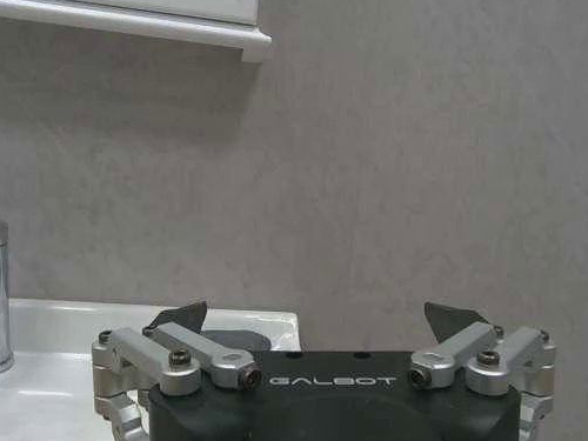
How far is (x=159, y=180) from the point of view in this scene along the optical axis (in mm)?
647

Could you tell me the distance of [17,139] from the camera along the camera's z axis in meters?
0.61

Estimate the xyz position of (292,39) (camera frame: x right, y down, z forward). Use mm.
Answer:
(-3, -257, 642)

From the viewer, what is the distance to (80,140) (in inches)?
24.48

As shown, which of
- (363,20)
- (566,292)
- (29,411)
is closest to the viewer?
(29,411)

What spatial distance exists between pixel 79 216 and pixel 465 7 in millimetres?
638

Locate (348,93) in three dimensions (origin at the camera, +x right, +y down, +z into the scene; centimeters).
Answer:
(8.0, -18.7, 66.8)

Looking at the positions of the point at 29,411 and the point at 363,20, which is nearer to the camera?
the point at 29,411

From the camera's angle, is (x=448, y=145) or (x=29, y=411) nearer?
(x=29, y=411)

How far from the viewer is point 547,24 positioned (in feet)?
2.28

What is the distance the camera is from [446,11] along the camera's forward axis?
667mm

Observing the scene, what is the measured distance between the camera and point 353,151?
68.4 centimetres

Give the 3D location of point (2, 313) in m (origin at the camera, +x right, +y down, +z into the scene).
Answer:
(-0.366, 0.117, 0.576)

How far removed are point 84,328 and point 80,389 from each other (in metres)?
0.09

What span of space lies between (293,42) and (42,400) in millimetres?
564

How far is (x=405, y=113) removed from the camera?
2.249ft

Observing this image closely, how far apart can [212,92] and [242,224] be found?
19.3cm

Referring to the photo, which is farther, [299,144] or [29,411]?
[299,144]

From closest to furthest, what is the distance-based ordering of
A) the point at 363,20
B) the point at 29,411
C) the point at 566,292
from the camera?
1. the point at 29,411
2. the point at 363,20
3. the point at 566,292

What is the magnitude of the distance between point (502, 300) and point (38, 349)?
0.71 m

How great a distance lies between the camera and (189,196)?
0.66m

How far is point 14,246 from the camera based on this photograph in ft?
2.08

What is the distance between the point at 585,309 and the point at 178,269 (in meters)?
0.68
